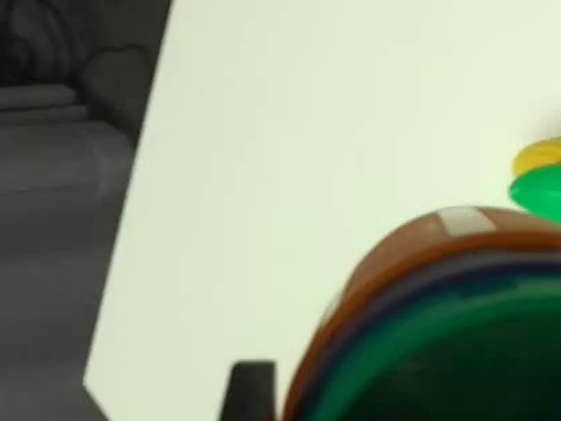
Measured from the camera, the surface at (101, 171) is 2.163 meters away.
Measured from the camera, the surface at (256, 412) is 0.139 meters away.
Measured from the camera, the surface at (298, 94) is 0.634 meters away.
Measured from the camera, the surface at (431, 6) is 0.536 meters away.
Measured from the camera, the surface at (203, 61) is 0.713 meters away.
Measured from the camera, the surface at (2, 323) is 1.637 meters away.
